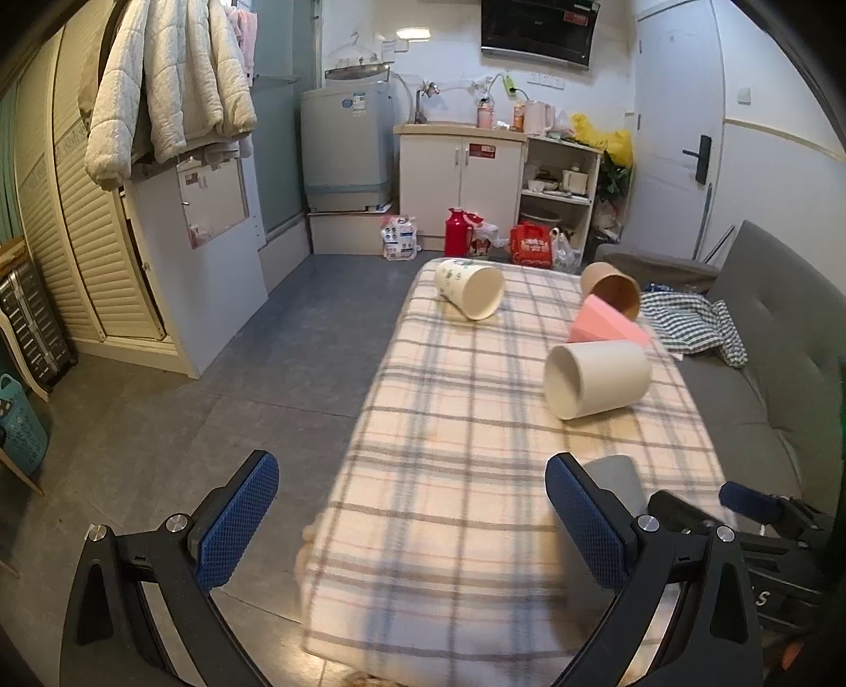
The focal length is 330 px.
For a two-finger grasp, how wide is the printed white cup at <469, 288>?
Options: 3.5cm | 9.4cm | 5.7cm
9.4cm
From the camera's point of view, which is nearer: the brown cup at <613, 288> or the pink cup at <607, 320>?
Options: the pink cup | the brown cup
the pink cup
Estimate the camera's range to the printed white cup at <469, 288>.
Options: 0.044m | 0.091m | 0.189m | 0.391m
0.391m
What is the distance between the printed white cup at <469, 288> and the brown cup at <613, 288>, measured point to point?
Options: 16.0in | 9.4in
9.4in
